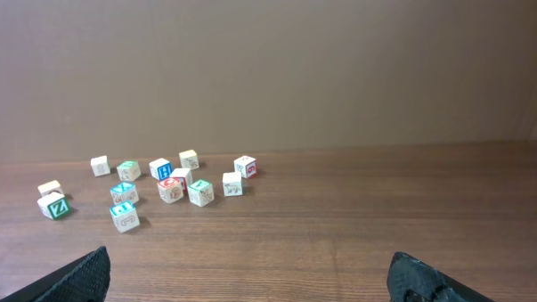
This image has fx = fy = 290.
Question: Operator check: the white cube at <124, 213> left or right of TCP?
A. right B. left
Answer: B

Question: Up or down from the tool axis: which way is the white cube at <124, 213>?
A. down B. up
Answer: A

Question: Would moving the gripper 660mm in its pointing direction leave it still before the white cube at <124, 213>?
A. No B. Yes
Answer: A

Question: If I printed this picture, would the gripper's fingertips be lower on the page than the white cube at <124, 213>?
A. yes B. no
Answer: A

